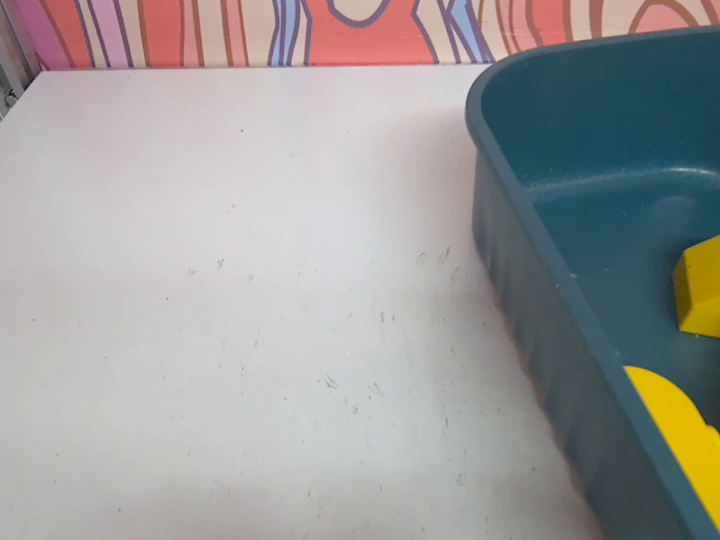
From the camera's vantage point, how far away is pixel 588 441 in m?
0.164

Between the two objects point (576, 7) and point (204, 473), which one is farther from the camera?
point (576, 7)

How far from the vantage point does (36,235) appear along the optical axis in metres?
0.280

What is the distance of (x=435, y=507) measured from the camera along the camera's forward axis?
0.181 meters

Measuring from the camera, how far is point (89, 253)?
27.0 cm

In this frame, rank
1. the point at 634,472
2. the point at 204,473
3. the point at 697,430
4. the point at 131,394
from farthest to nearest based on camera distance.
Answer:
the point at 131,394
the point at 204,473
the point at 697,430
the point at 634,472

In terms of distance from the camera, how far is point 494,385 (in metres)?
0.214

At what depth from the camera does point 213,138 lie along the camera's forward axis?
13.31 inches

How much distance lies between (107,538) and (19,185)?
0.217 metres

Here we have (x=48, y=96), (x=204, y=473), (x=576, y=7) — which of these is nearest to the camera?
(x=204, y=473)

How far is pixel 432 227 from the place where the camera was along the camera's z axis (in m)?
0.279

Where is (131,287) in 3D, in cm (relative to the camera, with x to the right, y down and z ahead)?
(-10.7, 0.8, 25.4)

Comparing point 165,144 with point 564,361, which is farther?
point 165,144

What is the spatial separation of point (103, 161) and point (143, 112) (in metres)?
0.053

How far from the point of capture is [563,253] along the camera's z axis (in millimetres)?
256

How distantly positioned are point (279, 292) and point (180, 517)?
0.102m

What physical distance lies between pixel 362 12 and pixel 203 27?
0.384 feet

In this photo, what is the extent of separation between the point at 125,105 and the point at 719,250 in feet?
1.114

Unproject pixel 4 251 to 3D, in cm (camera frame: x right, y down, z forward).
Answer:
(-17.9, -0.8, 27.3)

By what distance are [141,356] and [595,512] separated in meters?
0.178

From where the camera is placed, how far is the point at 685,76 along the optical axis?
0.264 meters

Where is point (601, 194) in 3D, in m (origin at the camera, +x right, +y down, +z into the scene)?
(0.116, -0.032, 0.282)
